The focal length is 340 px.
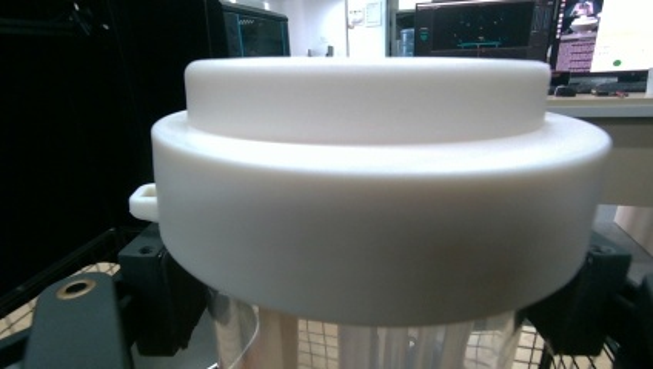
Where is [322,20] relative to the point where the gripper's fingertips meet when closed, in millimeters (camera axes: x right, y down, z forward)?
(-42, -1679, 3296)

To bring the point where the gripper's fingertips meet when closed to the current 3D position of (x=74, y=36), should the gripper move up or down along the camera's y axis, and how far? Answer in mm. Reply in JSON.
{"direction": "up", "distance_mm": 507}

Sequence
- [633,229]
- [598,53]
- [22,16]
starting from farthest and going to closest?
[633,229]
[598,53]
[22,16]

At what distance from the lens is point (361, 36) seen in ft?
11.400

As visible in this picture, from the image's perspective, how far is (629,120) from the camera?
4.007 ft

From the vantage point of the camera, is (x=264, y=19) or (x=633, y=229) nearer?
(x=264, y=19)

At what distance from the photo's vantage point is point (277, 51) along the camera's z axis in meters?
1.661

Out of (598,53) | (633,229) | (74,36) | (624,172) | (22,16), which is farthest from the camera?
(633,229)

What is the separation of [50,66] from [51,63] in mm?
14

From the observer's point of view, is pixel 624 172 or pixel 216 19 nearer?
pixel 216 19

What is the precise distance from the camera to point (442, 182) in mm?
42

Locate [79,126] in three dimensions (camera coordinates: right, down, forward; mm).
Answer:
(-910, -212, 1226)

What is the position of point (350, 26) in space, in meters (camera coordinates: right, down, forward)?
(0.253, -1.629, 3.451)

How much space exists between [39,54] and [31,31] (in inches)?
3.13

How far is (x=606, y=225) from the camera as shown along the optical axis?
1776mm

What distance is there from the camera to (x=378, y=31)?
3.437 meters

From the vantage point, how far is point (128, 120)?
1285 mm

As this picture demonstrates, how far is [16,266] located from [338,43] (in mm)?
3168

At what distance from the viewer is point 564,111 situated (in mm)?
1265

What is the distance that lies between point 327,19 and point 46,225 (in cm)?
306.7

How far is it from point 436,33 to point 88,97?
1.582 metres

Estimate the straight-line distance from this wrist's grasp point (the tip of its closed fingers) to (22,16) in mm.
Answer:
1393

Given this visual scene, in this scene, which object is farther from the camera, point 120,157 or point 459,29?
point 459,29

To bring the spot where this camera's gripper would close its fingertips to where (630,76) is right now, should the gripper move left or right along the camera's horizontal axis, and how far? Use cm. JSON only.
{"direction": "right", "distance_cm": 130.7}

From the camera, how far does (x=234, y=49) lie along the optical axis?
4.220ft

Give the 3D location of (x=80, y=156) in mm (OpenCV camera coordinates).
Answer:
(-916, -105, 1242)

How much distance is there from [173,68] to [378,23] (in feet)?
8.948
